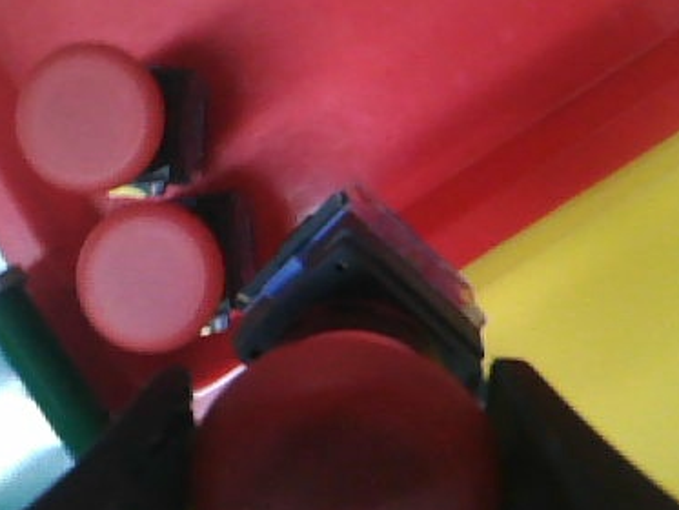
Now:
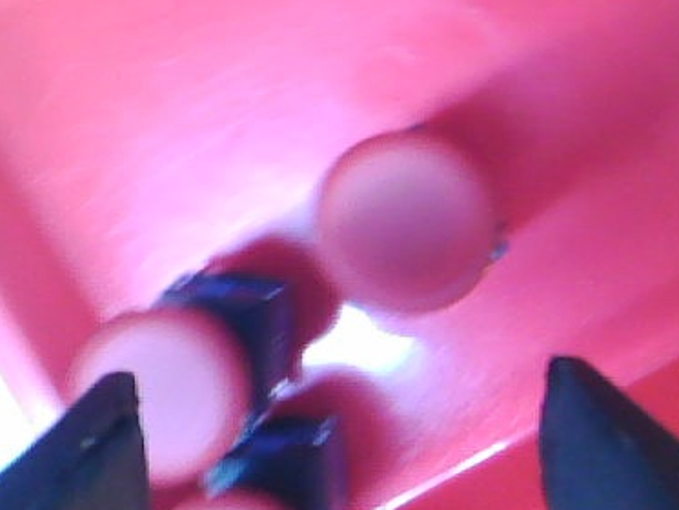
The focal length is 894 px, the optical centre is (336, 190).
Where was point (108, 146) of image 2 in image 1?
out of view
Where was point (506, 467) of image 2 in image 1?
hidden
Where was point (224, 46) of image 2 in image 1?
out of view
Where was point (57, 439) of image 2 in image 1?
on the gripper
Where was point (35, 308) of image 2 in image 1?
out of view
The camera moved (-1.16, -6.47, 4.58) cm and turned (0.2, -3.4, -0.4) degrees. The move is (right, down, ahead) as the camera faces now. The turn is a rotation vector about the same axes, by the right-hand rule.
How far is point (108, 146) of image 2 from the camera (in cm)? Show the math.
In image 1: out of view, so can't triangulate
Depth by eye ≈ 26.9 cm
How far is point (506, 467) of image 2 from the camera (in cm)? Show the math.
In image 1: hidden, so can't triangulate
Depth by eye ≈ 25.2 cm
